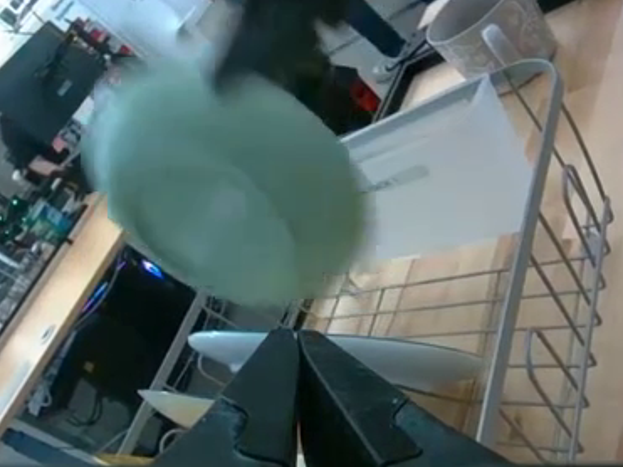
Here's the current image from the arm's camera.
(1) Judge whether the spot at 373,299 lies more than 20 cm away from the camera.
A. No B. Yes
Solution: B.
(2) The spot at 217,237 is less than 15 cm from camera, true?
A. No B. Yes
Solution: A.
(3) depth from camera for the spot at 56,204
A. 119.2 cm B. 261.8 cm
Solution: B.
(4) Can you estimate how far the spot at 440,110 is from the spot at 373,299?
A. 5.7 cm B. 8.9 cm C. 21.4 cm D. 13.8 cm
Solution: C.
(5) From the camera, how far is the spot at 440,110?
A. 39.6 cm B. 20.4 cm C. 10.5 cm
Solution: A.
